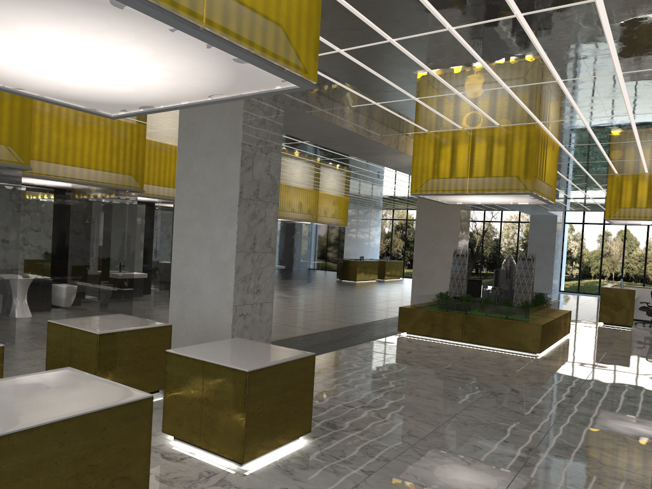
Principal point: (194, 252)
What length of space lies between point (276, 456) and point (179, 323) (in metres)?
4.64

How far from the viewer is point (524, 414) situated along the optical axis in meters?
8.84

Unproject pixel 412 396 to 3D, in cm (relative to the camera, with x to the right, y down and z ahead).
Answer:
(385, 253, 958)

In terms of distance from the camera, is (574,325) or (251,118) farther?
(574,325)

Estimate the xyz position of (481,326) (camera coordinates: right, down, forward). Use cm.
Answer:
(778, 200, 1475)

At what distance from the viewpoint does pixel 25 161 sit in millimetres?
11800

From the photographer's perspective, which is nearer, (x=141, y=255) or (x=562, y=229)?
(x=141, y=255)

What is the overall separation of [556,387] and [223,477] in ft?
27.7

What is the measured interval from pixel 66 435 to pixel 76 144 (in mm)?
11482

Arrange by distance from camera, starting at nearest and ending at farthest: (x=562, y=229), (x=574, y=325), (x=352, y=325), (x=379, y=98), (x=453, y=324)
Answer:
1. (x=379, y=98)
2. (x=453, y=324)
3. (x=352, y=325)
4. (x=574, y=325)
5. (x=562, y=229)

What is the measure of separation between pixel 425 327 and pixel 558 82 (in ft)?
24.9

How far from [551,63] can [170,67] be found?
802 cm

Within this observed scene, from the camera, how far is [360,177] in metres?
26.6

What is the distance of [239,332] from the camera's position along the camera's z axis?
10224 millimetres

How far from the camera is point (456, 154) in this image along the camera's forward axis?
14878 millimetres

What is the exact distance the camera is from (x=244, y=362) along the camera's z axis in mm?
6413

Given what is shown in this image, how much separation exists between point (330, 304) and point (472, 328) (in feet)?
28.1

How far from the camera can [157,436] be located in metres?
7.02

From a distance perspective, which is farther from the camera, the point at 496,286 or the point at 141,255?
the point at 141,255

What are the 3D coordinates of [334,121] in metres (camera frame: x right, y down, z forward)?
(3.26, -3.02, 12.55)

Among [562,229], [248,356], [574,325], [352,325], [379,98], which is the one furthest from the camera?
[562,229]

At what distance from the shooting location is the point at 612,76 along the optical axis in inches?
387

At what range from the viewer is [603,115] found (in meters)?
12.5
